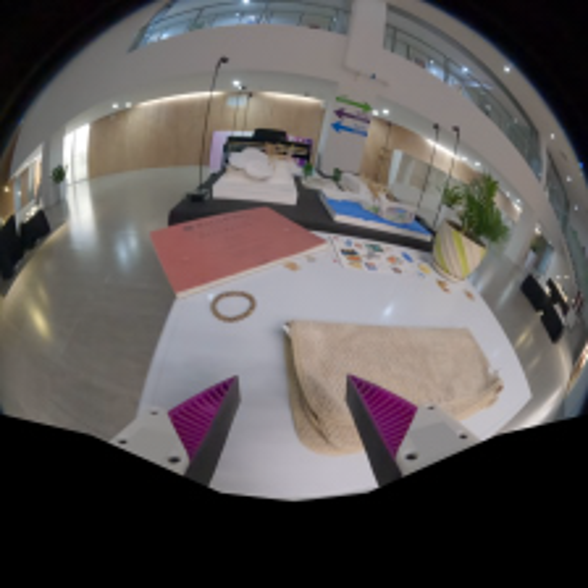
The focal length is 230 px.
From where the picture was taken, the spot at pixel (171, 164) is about 4.446 m away.
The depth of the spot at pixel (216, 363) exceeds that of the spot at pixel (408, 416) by 0.187 m.
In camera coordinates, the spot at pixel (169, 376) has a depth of 0.246 m.
